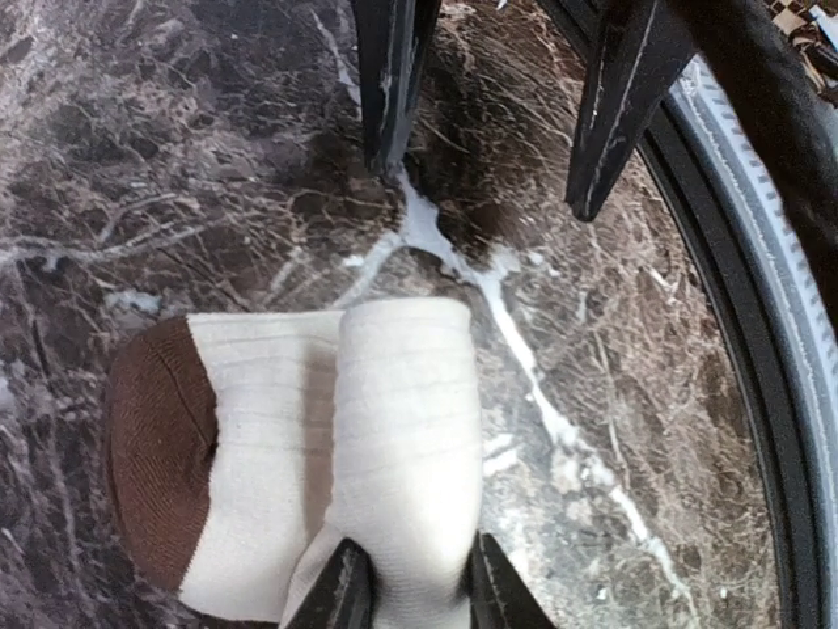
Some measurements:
Camera frame question: should the TCP go up or down to point at the sock at (219, 446)? Answer in a sentence. Answer: It has to go up to point at the sock at (219, 446).
Need depth of the sock at (219, 446) from the camera. A rough figure will do. Tell me briefly. Answer: Maybe 9 centimetres.
How far should you strafe to line up with the sock at (219, 446)? A rough figure will do. Tell me briefly. Answer: Looks like 5 centimetres to the left.
